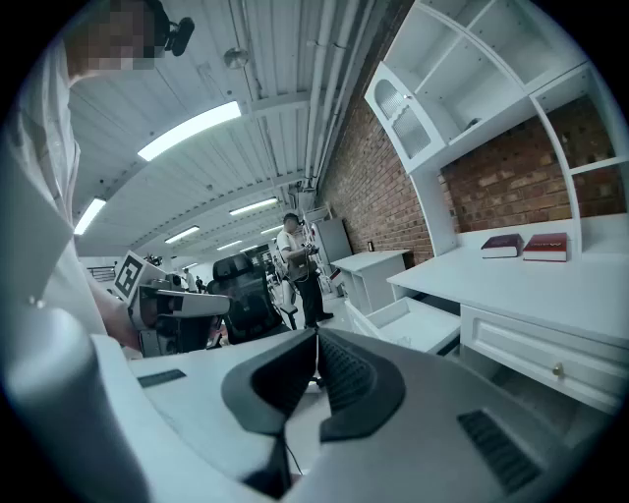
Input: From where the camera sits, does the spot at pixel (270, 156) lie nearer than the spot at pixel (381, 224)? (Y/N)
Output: N
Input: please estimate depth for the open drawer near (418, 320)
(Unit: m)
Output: roughly 0.56 m
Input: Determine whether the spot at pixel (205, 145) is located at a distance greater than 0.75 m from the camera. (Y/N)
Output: Y
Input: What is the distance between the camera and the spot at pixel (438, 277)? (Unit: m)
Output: roughly 0.49 m
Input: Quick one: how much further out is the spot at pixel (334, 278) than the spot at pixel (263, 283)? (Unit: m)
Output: roughly 0.85 m
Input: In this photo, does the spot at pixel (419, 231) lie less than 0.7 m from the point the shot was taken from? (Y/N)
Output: N
